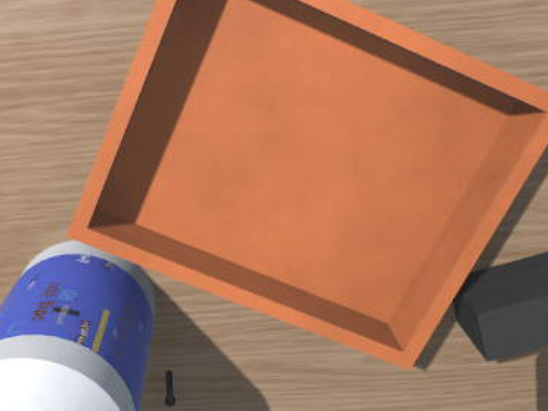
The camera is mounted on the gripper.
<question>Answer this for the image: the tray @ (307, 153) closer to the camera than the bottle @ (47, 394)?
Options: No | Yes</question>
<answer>No</answer>
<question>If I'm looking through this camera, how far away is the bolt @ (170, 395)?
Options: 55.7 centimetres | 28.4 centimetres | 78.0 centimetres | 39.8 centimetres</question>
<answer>28.4 centimetres</answer>
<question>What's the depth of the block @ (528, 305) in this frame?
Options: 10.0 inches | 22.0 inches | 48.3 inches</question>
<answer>10.0 inches</answer>
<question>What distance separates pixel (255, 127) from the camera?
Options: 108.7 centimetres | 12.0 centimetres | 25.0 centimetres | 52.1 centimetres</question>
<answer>25.0 centimetres</answer>
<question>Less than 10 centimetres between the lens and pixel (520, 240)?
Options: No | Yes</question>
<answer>No</answer>
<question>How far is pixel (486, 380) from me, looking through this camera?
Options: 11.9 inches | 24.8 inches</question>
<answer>11.9 inches</answer>
